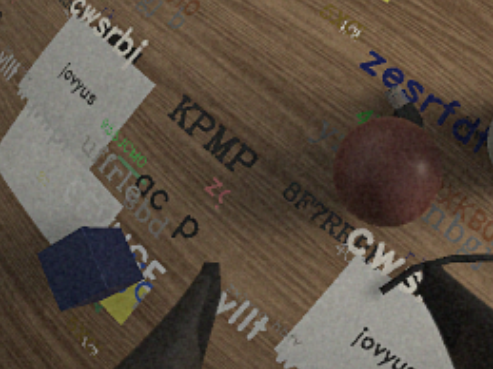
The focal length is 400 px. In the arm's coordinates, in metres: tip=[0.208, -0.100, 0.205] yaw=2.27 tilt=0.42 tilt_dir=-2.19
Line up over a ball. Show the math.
Ball: pixel (387, 172)
Where the gripper would land: (327, 254)
Offset right in the image ≈ 0.032 m
Offset up in the image ≈ 0.047 m
Image right, in the arm's axes = (cos(yaw), sin(yaw)) = (cos(2.27), sin(2.27)) = (-0.644, 0.765)
Image up, in the arm's axes = (-sin(yaw), cos(yaw)) = (-0.765, -0.644)
Move = offset right · image right + offset up · image up = 0.032 · (-0.644, 0.765) + 0.047 · (-0.765, -0.644) = (-0.057, -0.006) m
Target = tip + move = (0.208, -0.100) + (-0.057, -0.006) = (0.151, -0.106) m
Length of the move = √((-0.057)² + (-0.006)²) = 0.057 m
Lined up before the move (within 0.02 m)? 0.057 ≥ 0.02, so no
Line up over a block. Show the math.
Block: pixel (90, 267)
Where the gripper would land: (327, 254)
Offset right in the image ≈ -0.144 m
Offset up in the image ≈ -0.013 m
Image right, in the arm's axes = (cos(yaw), sin(yaw)) = (cos(2.27), sin(2.27)) = (-0.644, 0.765)
Image up, in the arm's axes = (-sin(yaw), cos(yaw)) = (-0.765, -0.644)
Move = offset right · image right + offset up · image up = -0.144 · (-0.644, 0.765) + (-0.013) · (-0.765, -0.644) = (0.103, -0.102) m
Target = tip + move = (0.208, -0.100) + (0.103, -0.102) = (0.311, -0.202) m
Length of the move = √(0.103² + (-0.102)²) = 0.145 m
Lined up before the move (within 0.02 m)? 0.145 ≥ 0.02, so no
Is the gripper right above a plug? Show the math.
Plug: pixel (402, 105)
Where the gripper would land: (327, 254)
Offset right in the image ≈ 0.052 m
Offset up in the image ≈ 0.100 m
Image right, in the arm's axes = (cos(yaw), sin(yaw)) = (cos(2.27), sin(2.27)) = (-0.644, 0.765)
Image up, in the arm's axes = (-sin(yaw), cos(yaw)) = (-0.765, -0.644)
Move = offset right · image right + offset up · image up = 0.052 · (-0.644, 0.765) + 0.100 · (-0.765, -0.644) = (-0.110, -0.025) m
Target = tip + move = (0.208, -0.100) + (-0.110, -0.025) = (0.098, -0.125) m
Length of the move = √((-0.110)² + (-0.025)²) = 0.113 m
Lined up (within 0.02 m)? 0.113 ≥ 0.02, so no
